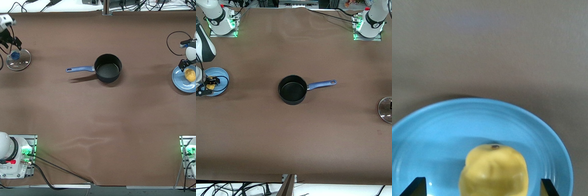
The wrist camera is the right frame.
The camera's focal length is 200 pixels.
Could you work out how far sideways the hand must move to line up with the potato at (x=494, y=184) (cm)? Digits only. Positive means left. -> -0.8
